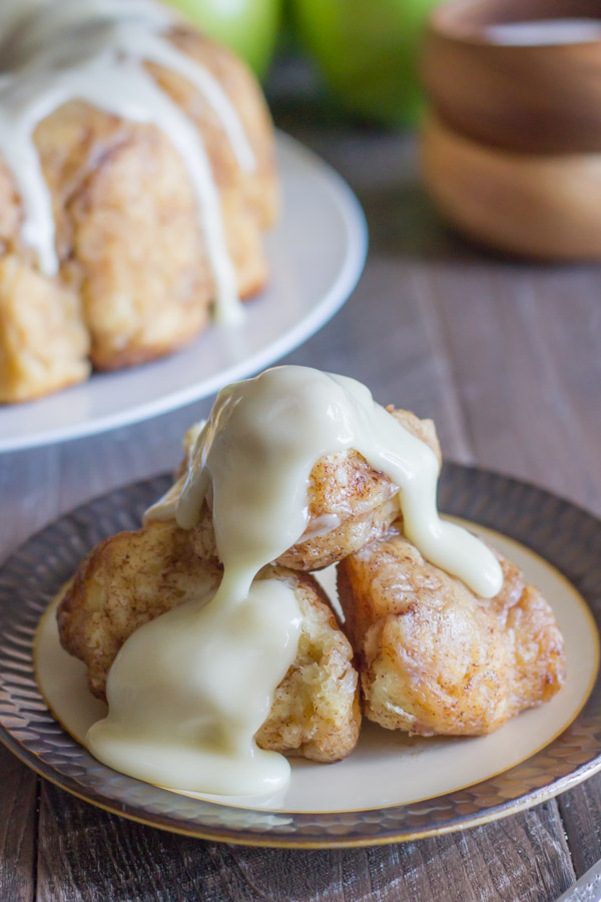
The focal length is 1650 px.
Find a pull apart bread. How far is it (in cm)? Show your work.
Position in the image: (379, 632)
Edge pixels: (82, 568), (563, 660)
Size in the image = sqrt((563 - 82)^2 + (660 - 568)^2) = 490 px
Physical size: about 12.5 cm
Depth = focal length * physical size / size in the image = 1650 * 12.5 / 490 = 42.1 cm
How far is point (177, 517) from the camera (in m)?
0.434
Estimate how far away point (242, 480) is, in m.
0.410
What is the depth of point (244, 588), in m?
0.413
